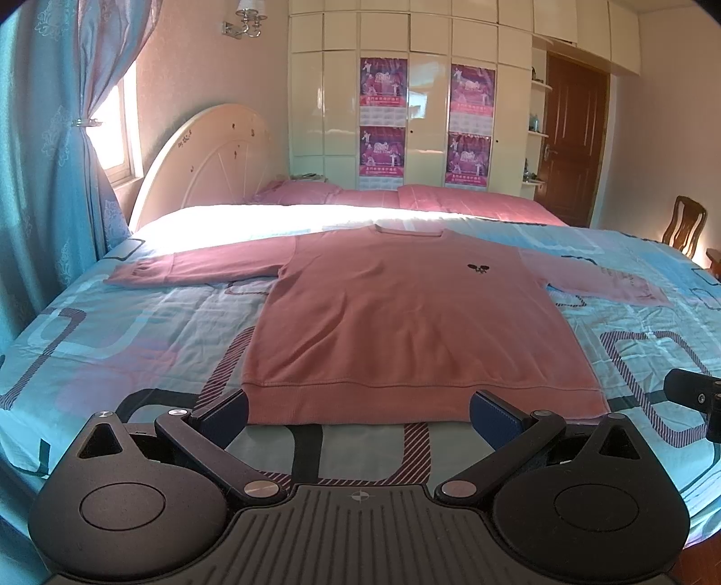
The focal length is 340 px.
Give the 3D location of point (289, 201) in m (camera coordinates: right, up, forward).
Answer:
(-0.417, 0.670, 1.895)

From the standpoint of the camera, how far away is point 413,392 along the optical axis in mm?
382

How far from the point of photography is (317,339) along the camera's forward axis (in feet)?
1.513

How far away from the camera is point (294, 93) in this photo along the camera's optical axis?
2.335m

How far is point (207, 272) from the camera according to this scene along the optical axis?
0.603m

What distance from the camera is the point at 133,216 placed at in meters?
0.917

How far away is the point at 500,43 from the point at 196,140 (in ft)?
8.106

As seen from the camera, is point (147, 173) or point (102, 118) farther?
point (147, 173)

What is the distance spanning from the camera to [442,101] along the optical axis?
231.8cm

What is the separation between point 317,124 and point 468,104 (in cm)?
127.4

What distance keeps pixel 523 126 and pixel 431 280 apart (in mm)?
2703

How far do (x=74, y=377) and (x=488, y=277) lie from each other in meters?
0.730

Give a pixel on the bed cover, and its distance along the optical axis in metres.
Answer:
(112, 341), 0.425 metres

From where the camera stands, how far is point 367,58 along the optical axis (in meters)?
2.132

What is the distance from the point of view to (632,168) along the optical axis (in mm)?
2310

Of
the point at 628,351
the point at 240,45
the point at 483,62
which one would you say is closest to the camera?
the point at 628,351

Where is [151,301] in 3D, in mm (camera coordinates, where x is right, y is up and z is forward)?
(-366, 24, 515)

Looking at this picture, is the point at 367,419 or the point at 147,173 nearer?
the point at 367,419

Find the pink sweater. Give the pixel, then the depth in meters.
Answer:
(405,315), 0.513 meters
